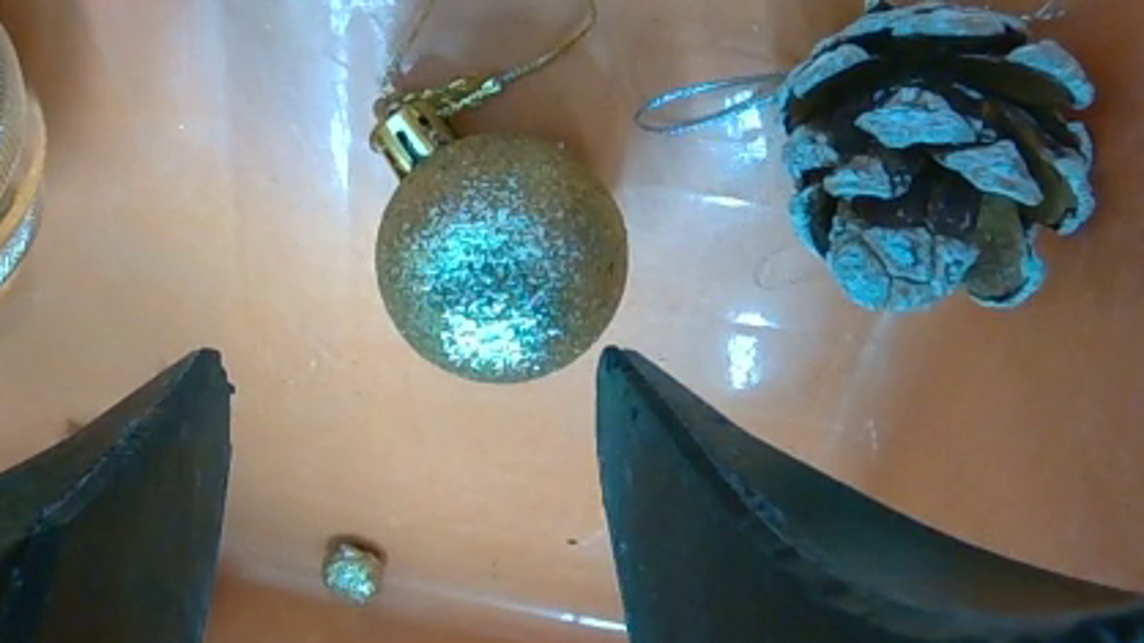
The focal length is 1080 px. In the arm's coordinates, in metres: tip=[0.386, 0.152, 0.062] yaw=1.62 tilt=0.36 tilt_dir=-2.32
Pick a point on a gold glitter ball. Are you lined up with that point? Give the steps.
Gold glitter ball: at (502, 236)
Spot straight below the gripper: (424, 333)
Gap right in the image ≈ 0.010 m
Gap up in the image ≈ 0.017 m
Image right, in the arm's axes = (cos(yaw), sin(yaw)) = (cos(1.62), sin(1.62)) = (-0.049, 0.999)
Image up, in the arm's axes = (-sin(yaw), cos(yaw)) = (-0.999, -0.049)
Move = gap right × image right + gap up × image up = 0.010 × (-0.049, 0.999) + 0.017 × (-0.999, -0.049) = (-0.017, 0.009) m
Target = tip + move = (0.386, 0.152) + (-0.017, 0.009) = (0.369, 0.161) m
Length of the move = √((-0.017)² + 0.009²) = 0.019 m
Lined up (within 0.02 m)? 0.019 < 0.02, so yes
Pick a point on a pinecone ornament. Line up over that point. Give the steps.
Pinecone ornament: at (934, 149)
Spot straight below the gripper: (424, 333)
Gap right in the image ≈ 0.060 m
Gap up in the image ≈ 0.039 m
Image right, in the arm's axes = (cos(yaw), sin(yaw)) = (cos(1.62), sin(1.62)) = (-0.049, 0.999)
Image up, in the arm's axes = (-sin(yaw), cos(yaw)) = (-0.999, -0.049)
Move = gap right × image right + gap up × image up = 0.060 × (-0.049, 0.999) + 0.039 × (-0.999, -0.049) = (-0.042, 0.058) m
Target = tip + move = (0.386, 0.152) + (-0.042, 0.058) = (0.344, 0.210) m
Length of the move = √((-0.042)² + 0.058²) = 0.072 m
Already lined up (within 0.02 m)? 0.072 ≥ 0.02, so no
